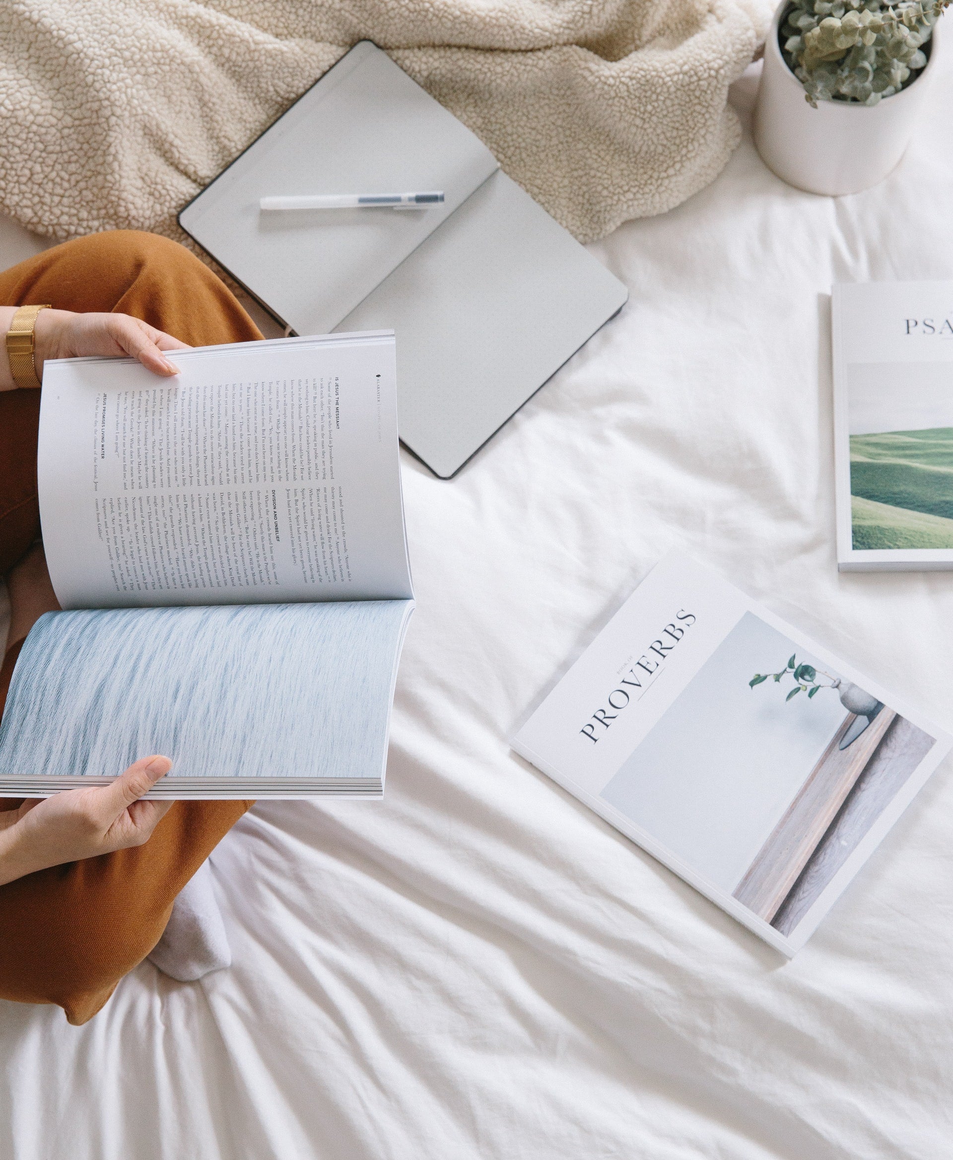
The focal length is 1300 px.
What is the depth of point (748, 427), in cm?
104.9
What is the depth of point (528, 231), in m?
1.107
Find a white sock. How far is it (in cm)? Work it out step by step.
Position in the image: (194, 933)
Opposite edges: (183, 982), (206, 861)
Apparent span = sqrt((206 - 183)**2 + (982 - 861)**2) = 123 px
Actual span ~ 8.9 cm
Distance from the camera = focal length * actual span / apparent span = 1300 * 8.9 / 123 = 94.1 cm
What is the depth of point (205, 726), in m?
0.799
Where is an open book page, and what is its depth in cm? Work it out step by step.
Position in the image: (225, 476)
Opposite edges: (40, 490), (399, 465)
Apparent span = sqrt((399 - 40)**2 + (490 - 465)**2) = 360 px
Actual span ~ 23.0 cm
Distance from the camera = focal length * actual span / apparent span = 1300 * 23.0 / 360 = 83.1 cm
